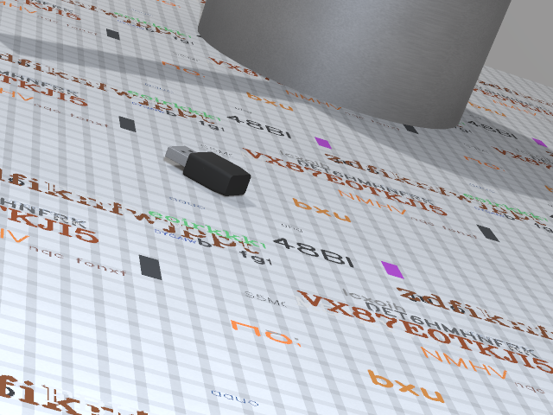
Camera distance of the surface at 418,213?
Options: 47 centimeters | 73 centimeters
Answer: 73 centimeters
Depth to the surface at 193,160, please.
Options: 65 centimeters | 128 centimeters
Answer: 65 centimeters
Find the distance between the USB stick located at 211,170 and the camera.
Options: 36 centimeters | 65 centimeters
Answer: 65 centimeters
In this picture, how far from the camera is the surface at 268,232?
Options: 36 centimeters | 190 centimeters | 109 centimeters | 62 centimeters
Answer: 62 centimeters
